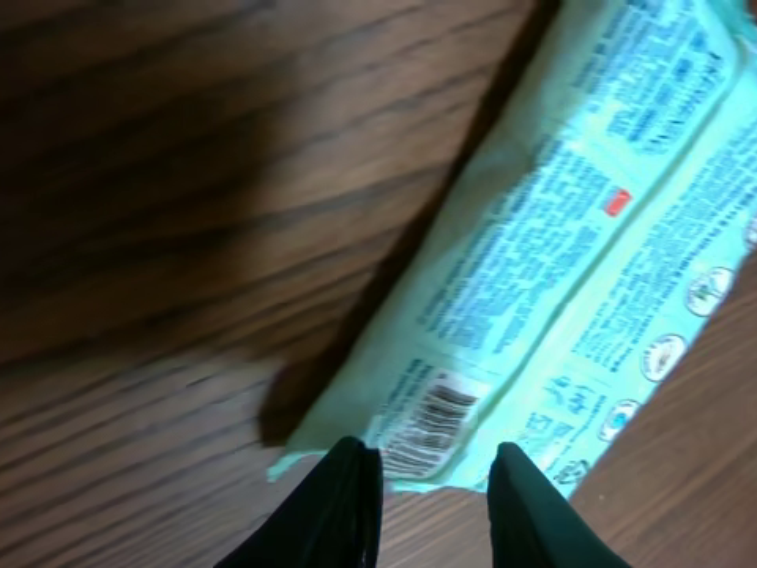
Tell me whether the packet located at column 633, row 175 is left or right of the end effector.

I'm going with right.

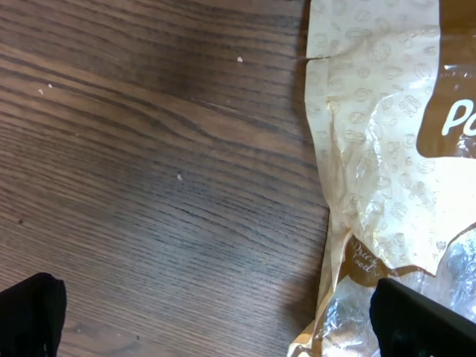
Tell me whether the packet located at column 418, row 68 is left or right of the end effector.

I'm going with right.

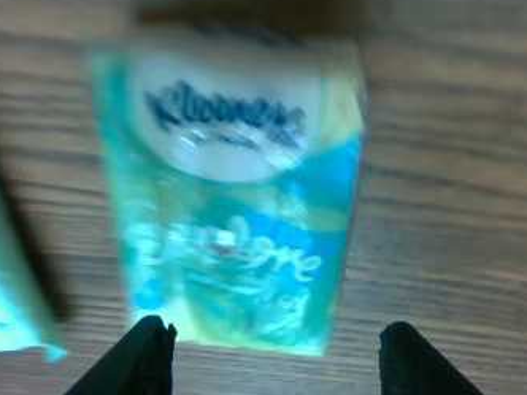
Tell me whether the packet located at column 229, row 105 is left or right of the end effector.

I'm going with left.

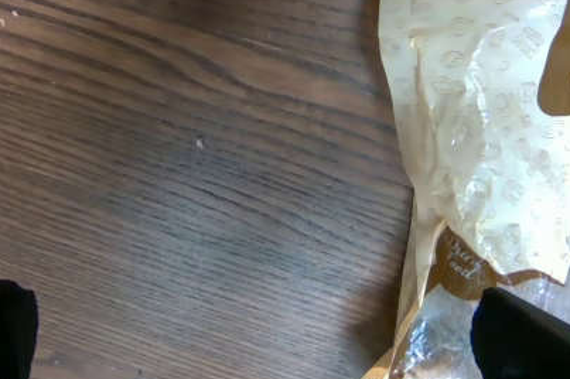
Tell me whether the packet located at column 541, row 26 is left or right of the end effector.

I'm going with right.

